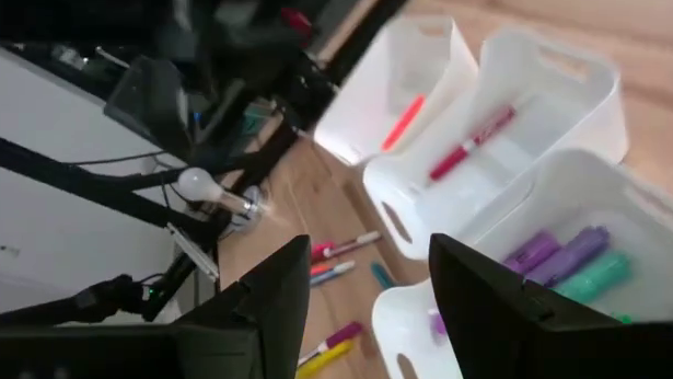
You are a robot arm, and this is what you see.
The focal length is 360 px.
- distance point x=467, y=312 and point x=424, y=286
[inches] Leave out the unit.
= 8.5
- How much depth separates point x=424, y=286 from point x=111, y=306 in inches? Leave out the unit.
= 18.6
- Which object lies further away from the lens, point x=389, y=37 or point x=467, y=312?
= point x=389, y=37
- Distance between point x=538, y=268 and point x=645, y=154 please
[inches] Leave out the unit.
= 4.6
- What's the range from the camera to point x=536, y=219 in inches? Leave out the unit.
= 10.4
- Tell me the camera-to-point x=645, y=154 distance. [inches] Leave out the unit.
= 10.3
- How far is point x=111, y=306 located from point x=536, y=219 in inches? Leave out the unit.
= 32.8
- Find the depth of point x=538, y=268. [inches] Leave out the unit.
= 10.3
